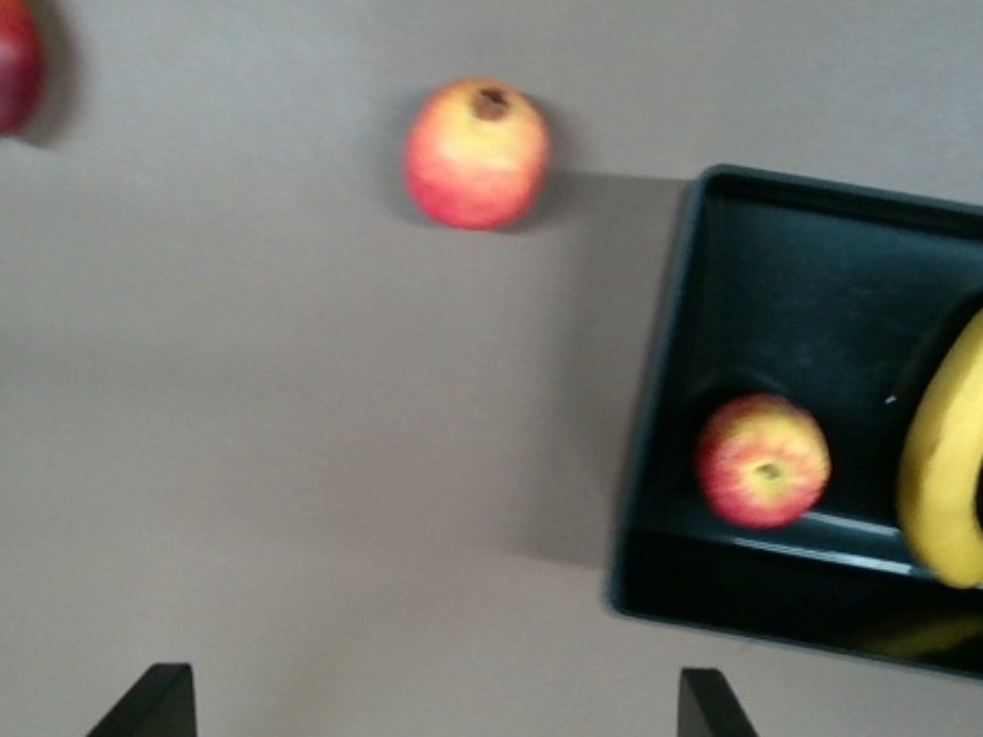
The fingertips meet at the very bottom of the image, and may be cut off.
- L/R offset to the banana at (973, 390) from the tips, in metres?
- Right 0.283 m
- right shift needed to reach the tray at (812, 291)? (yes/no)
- Yes
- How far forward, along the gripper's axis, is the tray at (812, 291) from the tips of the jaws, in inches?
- 13.1 in
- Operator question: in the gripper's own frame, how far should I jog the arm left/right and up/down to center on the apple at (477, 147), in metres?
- Right 0.005 m, up 0.167 m
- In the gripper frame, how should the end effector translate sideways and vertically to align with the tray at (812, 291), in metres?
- Right 0.203 m, up 0.099 m
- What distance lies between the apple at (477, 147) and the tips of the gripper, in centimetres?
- 31.2 cm
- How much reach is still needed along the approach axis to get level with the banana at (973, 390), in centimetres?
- 30.0 cm
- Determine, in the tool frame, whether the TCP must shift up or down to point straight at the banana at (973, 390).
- Up
